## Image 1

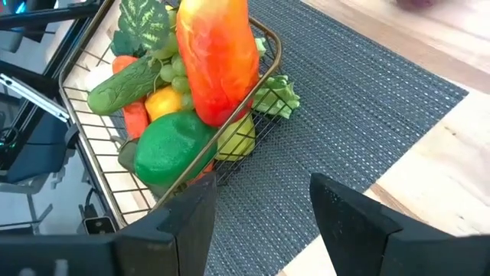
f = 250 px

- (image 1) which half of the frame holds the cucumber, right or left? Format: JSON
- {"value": "left"}
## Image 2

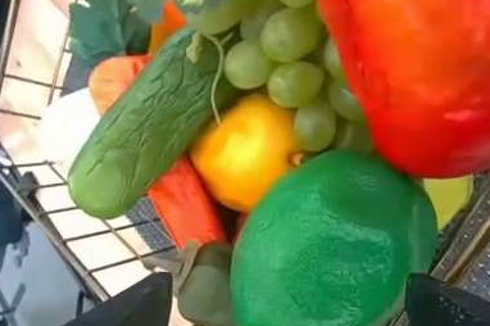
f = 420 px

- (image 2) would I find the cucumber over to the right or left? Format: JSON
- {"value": "left"}
